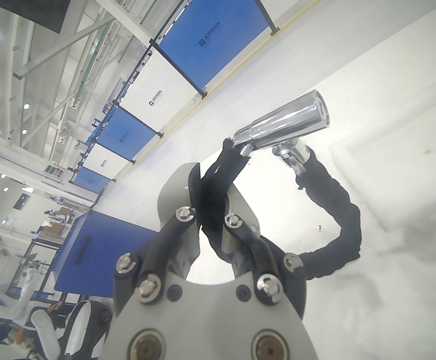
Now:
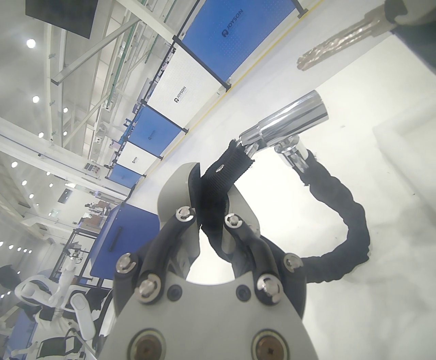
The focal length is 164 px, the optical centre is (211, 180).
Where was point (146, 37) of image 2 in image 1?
[121, 36]
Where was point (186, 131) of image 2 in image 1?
[161, 135]
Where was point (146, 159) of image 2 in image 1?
[117, 162]
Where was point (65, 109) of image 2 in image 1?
[26, 106]
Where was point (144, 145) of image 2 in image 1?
[114, 148]
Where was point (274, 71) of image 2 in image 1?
[247, 83]
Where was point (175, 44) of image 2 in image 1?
[152, 47]
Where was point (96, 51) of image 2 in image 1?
[65, 47]
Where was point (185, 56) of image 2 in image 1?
[162, 61]
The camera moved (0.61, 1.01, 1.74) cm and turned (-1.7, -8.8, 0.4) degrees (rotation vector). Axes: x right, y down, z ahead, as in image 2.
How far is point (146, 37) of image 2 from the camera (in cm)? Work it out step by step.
Same point in image 1: (121, 36)
Lens distortion: too large to triangulate
Depth: about 370.4 cm
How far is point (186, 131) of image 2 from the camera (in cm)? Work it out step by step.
Same point in image 1: (161, 135)
Lens distortion: small
With the camera's turn undone = (161, 135) rotated by (1.7, 8.8, -0.4) degrees = (187, 132)
Shift in x = 187 - 186 = 1 px, too small to triangulate
Depth: about 403.3 cm
